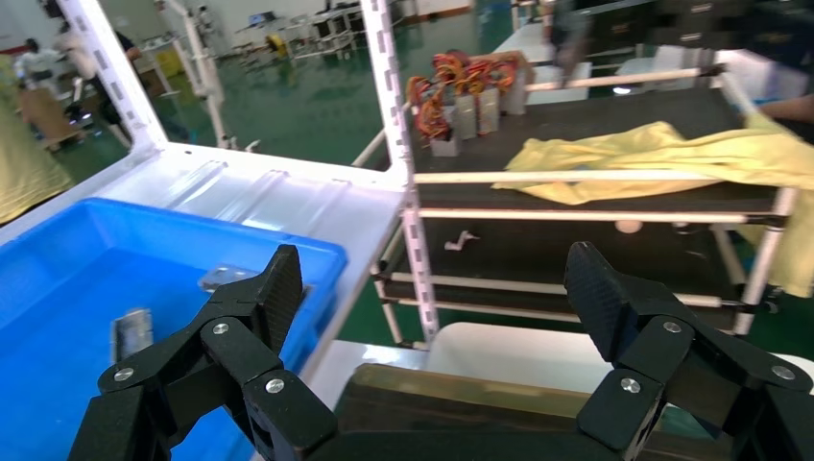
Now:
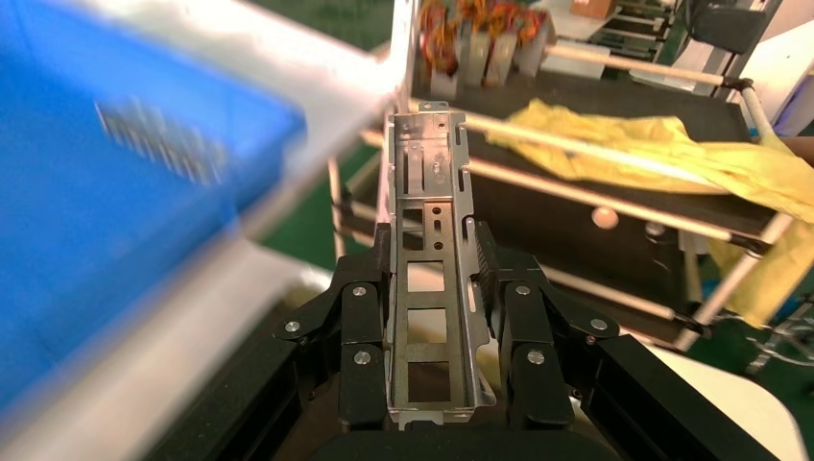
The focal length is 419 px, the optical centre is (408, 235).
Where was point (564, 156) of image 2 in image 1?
[567, 185]
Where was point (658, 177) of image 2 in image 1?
[657, 182]
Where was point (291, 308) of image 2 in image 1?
[364, 387]
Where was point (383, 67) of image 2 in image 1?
[389, 173]
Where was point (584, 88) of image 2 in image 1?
[572, 113]
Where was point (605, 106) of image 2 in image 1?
[594, 125]
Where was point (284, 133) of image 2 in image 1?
[331, 268]
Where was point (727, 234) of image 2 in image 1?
[741, 217]
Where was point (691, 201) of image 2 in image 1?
[696, 195]
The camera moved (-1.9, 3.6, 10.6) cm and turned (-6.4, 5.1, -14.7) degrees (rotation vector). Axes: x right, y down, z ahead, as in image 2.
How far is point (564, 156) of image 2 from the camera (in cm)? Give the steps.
Match in image 1: (567, 185)
Lens distortion: small
With the camera's turn undone = (567, 185) rotated by (6.4, -5.1, 14.7) degrees = (541, 176)
Shift in x = 541 - 564 = -23 px
Pixels from centre = 541 - 408 = 133 px
Depth = (focal length * move right - pixels from centre * move ahead) / shift = (419 * (-1.9) - 133 * 10.6) / (-23) = (-796.1 - 1409.8) / (-23) = -2205.9 / (-23) = 95.9 cm
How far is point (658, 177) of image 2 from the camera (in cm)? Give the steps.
Match in image 1: (657, 182)
Lens distortion: small
With the camera's turn undone = (657, 182) rotated by (6.4, -5.1, 14.7) degrees = (623, 196)
Shift in x = 623 - 658 = -35 px
Pixels from centre = 623 - 408 = 215 px
Depth = (focal length * move right - pixels from centre * move ahead) / shift = (419 * (-1.9) - 215 * 10.6) / (-35) = (-796.1 - 2279) / (-35) = -3075.1 / (-35) = 87.9 cm
